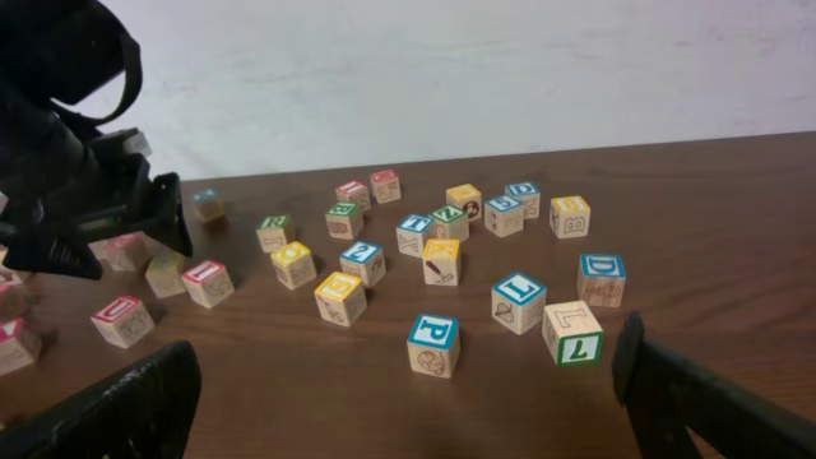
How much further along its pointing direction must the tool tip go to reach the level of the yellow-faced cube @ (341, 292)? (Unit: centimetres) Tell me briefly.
Estimated 21.2 cm.
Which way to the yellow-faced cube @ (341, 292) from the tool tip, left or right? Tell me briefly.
Left, that's it.
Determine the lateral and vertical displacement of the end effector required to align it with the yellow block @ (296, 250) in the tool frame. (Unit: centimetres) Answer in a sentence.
To center the yellow block @ (296, 250) on the tool axis, the gripper moves 10.4 cm left and 11.3 cm down.
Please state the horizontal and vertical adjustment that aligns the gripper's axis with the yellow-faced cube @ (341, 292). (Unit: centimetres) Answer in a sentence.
It's 5.2 cm left and 11.6 cm down in the gripper's frame.
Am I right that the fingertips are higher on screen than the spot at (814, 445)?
Yes.
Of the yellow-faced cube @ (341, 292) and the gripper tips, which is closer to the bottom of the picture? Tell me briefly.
The gripper tips are nearer the bottom of the picture than the yellow-faced cube @ (341, 292).
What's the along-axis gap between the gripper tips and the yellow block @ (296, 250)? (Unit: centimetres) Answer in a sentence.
It's 27.8 cm.
